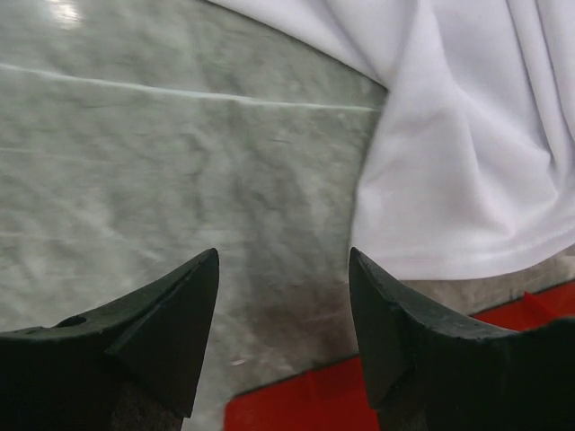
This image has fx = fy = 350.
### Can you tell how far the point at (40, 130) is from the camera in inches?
I'd estimate 5.9 inches.

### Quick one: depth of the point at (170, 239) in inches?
About 7.0 inches from the camera.

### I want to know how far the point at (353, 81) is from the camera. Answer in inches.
6.5 inches.

